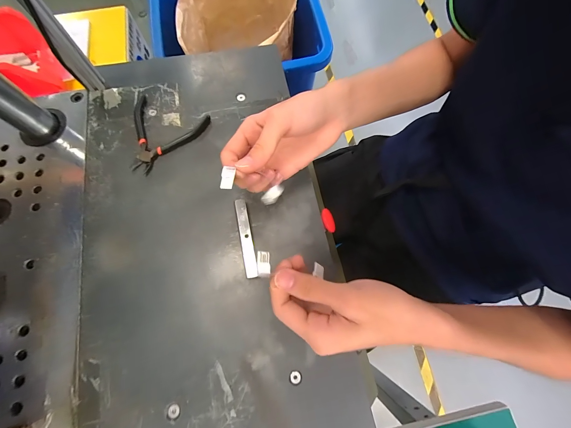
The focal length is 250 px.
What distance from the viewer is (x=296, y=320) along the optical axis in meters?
0.204

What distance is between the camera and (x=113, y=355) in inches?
10.89

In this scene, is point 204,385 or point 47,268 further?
point 47,268

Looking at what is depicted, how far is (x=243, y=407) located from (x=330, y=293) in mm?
176

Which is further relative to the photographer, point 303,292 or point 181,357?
point 181,357

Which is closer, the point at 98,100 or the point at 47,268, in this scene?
the point at 47,268

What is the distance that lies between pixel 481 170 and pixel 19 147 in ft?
2.065

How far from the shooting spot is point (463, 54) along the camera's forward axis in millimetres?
324

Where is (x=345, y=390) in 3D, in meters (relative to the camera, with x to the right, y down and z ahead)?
(0.067, 0.196, 0.283)

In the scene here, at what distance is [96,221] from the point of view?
0.321m

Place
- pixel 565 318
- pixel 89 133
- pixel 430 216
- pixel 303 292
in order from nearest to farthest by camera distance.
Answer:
pixel 303 292 → pixel 565 318 → pixel 89 133 → pixel 430 216

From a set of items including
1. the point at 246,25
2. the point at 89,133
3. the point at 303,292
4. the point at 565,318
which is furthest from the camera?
the point at 246,25

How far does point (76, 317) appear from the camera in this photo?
284 millimetres

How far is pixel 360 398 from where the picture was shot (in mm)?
285

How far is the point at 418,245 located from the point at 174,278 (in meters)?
0.382

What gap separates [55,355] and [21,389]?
0.044 metres

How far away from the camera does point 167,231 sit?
1.038 ft

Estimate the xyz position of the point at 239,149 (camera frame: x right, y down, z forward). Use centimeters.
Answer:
(-4.6, -6.4, 25.5)

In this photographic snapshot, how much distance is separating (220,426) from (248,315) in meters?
0.110

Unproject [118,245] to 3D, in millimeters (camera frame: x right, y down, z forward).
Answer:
(-202, 38, 309)

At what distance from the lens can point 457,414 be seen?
14.07 inches

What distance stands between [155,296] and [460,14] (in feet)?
1.638

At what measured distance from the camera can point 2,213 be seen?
1.064ft
